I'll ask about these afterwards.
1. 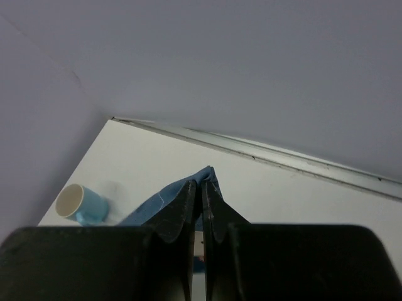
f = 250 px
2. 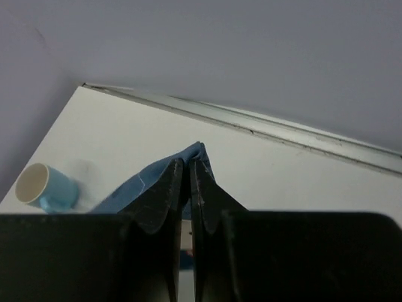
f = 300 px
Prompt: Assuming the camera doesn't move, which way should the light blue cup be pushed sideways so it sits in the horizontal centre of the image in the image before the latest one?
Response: Right.

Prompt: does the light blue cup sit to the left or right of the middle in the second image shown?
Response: Left.

